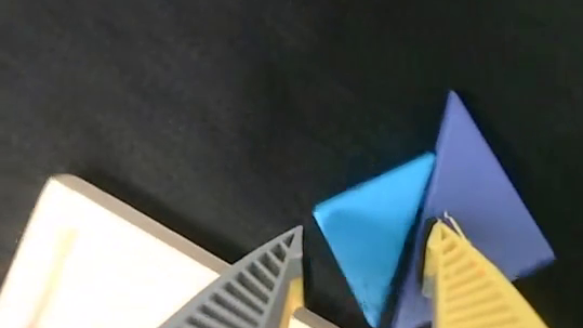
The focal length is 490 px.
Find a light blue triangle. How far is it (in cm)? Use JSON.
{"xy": [363, 222], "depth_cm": 12.3}
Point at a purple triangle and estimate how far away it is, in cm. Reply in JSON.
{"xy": [469, 186], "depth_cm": 12.0}
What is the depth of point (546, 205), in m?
0.125
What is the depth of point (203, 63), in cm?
13.0
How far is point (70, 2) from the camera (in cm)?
13.2
